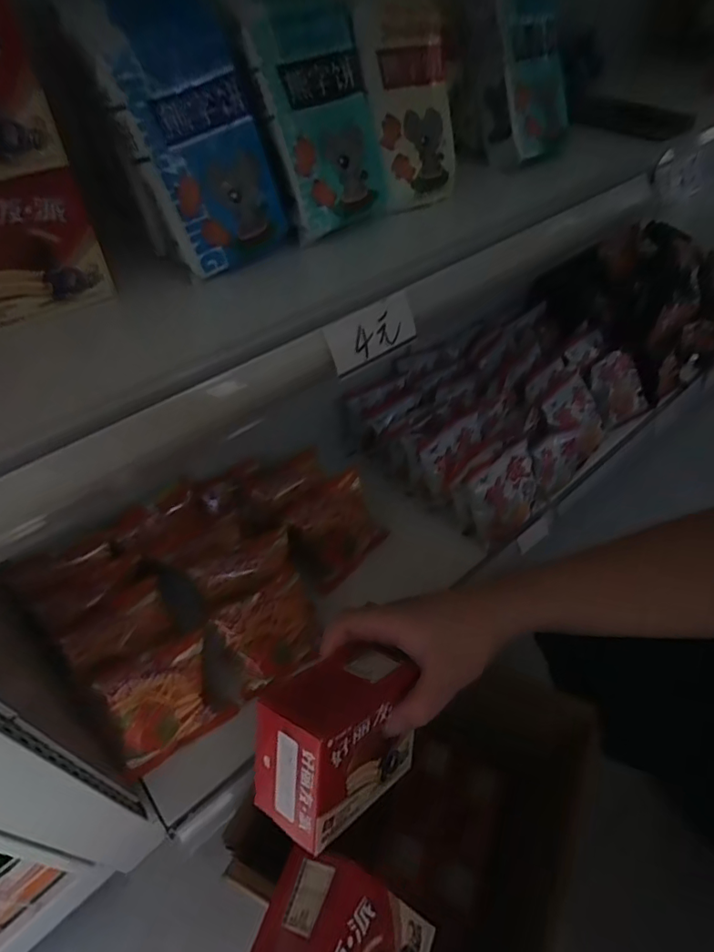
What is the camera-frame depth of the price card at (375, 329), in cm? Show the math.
Opposite edges: (329, 352), (413, 313)
Physical size across the view ≈ 6.5 cm
Size in the image = √((413 - 329)² + (352 - 313)²) = 93 px
Focal length ≈ 530 px
Distance = focal length × physical size / size in the image = 530 × 6.5 / 93 = 37.0 cm
